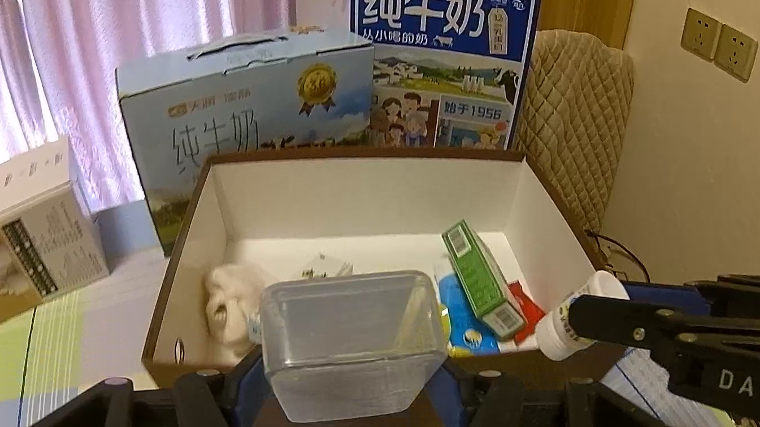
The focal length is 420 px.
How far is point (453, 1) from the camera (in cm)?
42.8
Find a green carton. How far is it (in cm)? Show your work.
Location: (480, 282)
Edge pixels: (464, 291), (501, 271)
Size in pixels = √((501 − 464)² + (291 − 271)²) = 42 px
Real size ≈ 3.9 cm
Depth = focal length × real size / size in pixels = 420 × 3.9 / 42 = 39.0 cm
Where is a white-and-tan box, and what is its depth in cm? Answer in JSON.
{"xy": [20, 231], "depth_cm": 33.8}
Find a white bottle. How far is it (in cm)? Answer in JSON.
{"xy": [559, 335], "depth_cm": 18.9}
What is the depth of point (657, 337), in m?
0.127
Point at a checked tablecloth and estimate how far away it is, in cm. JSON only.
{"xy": [22, 367], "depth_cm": 34.0}
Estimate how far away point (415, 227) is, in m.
0.496
